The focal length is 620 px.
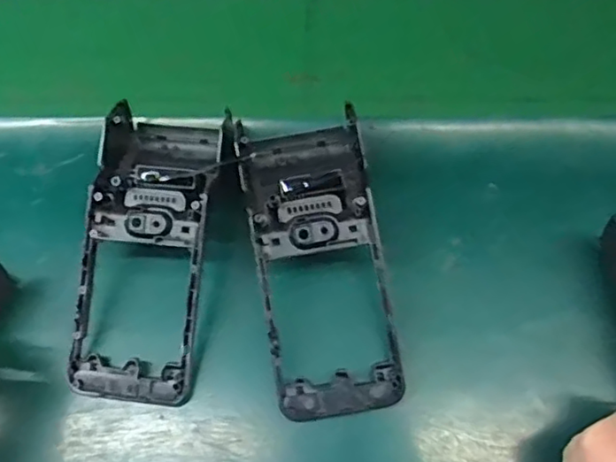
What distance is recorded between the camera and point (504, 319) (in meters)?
0.372

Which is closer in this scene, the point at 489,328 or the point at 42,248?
the point at 489,328

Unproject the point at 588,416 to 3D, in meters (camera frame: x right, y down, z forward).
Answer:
(0.157, 0.104, 0.347)

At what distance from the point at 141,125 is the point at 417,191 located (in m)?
0.194

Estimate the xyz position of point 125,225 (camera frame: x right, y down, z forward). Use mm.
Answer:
(-110, -3, 369)

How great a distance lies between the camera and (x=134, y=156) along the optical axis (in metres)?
0.408

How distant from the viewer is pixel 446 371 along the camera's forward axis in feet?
1.202

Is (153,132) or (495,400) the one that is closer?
(495,400)

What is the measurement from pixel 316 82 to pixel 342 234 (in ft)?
0.574

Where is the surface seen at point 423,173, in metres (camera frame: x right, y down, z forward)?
(0.075, -0.038, 0.399)

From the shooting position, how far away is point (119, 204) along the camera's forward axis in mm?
379

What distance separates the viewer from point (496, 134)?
1.328 ft

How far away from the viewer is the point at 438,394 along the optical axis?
36.1 cm

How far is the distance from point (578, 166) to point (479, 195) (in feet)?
0.223

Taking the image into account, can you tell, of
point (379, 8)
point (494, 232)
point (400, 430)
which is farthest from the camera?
point (379, 8)

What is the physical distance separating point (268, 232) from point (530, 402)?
0.587 feet

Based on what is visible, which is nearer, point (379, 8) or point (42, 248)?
point (42, 248)

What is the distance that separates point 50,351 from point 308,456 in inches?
6.80

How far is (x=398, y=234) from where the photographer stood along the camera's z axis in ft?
1.292

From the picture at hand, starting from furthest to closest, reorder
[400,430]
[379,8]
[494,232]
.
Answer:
1. [379,8]
2. [494,232]
3. [400,430]

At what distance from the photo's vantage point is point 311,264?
39.0 cm

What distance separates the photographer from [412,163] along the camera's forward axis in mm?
401
